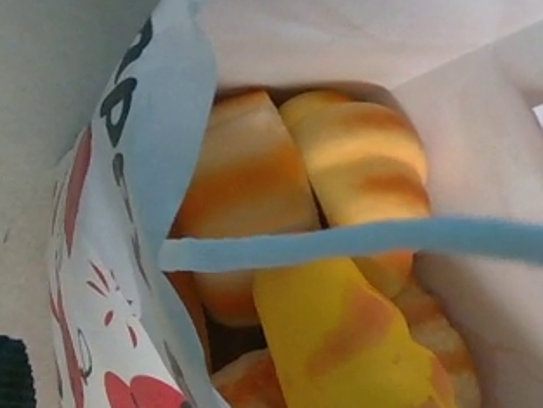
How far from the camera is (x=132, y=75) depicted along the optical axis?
11.8 cm

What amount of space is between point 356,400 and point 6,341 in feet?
0.40

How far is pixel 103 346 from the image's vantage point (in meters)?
0.17

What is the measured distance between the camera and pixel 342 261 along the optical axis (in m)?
0.22

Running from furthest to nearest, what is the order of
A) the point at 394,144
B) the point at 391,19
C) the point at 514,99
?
the point at 394,144, the point at 514,99, the point at 391,19

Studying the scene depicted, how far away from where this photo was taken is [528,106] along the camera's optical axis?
21.2 cm

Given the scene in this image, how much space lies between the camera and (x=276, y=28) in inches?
7.48

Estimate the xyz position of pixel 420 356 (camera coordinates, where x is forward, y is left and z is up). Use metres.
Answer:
(0.210, -0.046, -0.047)

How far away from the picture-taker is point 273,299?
216mm

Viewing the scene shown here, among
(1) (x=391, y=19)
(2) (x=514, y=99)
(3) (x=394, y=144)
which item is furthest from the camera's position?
(3) (x=394, y=144)

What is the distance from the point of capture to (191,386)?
127 millimetres

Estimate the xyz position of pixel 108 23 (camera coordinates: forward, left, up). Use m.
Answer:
(0.375, 0.089, 0.100)

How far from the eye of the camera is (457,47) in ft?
0.72

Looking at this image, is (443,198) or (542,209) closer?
(542,209)

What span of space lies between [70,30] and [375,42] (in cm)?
21.4

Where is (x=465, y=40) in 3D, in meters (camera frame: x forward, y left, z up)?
(0.213, -0.064, 0.053)

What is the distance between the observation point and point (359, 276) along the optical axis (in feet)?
0.71

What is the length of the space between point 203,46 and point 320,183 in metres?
0.13

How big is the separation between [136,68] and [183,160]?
23 millimetres

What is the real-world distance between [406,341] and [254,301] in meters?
0.05

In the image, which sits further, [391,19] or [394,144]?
[394,144]
